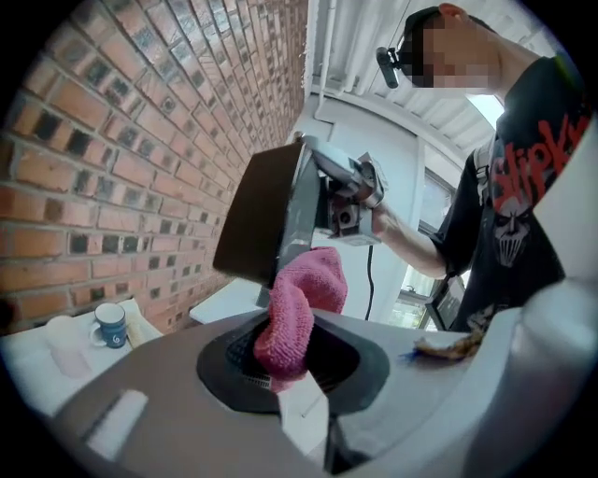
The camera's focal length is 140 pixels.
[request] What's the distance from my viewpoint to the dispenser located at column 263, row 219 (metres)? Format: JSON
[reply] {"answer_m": 0.100}
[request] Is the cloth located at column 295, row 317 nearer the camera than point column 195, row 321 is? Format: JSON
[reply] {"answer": true}
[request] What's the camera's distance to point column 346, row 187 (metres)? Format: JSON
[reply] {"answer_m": 0.189}
